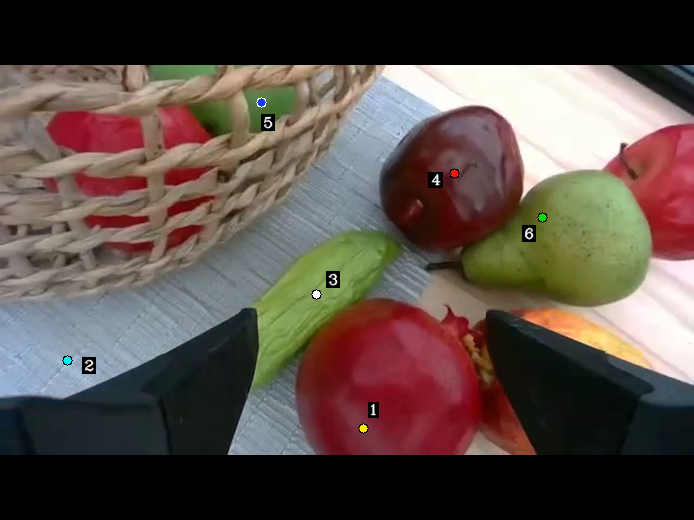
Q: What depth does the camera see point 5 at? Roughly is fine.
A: 0.16 m.
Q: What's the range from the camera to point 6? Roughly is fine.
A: 0.18 m.
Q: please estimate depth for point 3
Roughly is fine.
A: 0.18 m.
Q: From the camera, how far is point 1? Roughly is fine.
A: 0.13 m.
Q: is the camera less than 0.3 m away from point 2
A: Yes.
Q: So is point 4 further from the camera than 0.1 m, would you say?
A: Yes.
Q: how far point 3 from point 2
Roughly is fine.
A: 0.14 m.
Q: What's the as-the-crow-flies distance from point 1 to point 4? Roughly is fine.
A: 0.13 m.
